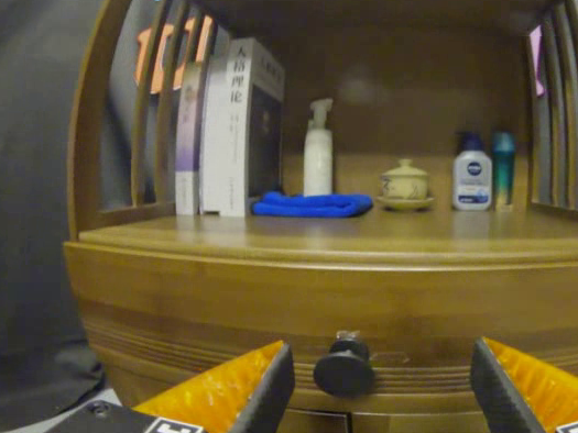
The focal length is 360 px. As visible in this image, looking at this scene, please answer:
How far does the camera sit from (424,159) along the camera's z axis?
0.536 metres

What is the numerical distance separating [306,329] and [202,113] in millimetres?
356

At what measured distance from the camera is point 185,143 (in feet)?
1.518

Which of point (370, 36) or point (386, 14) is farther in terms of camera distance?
point (370, 36)

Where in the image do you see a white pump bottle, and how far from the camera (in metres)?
(318, 151), 0.534 metres

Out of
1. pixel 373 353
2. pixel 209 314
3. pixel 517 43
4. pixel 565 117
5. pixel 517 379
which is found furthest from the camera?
pixel 517 43

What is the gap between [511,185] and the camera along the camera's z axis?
18.97 inches

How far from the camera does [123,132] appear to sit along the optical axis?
3.521ft

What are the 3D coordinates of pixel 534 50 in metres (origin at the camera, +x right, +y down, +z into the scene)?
(0.376, -0.321, 0.411)

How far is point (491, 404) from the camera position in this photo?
0.095 meters

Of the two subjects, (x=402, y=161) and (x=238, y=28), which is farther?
(x=238, y=28)

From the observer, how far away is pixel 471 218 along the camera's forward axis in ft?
1.318

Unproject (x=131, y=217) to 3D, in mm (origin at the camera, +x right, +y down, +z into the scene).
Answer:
(-192, 2, 394)

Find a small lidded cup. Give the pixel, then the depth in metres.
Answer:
(404,186), 0.475 metres

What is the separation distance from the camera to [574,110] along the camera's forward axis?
320 mm

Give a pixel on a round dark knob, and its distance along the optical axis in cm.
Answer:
(342, 368), 19.7 cm

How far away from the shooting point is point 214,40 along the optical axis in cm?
51.6

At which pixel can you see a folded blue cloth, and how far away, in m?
(313,204), 0.442 m

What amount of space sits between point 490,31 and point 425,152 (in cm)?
28.8

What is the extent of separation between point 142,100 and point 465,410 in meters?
0.484

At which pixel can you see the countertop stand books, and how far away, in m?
[235,132], 0.444 m

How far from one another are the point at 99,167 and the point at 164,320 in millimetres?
188
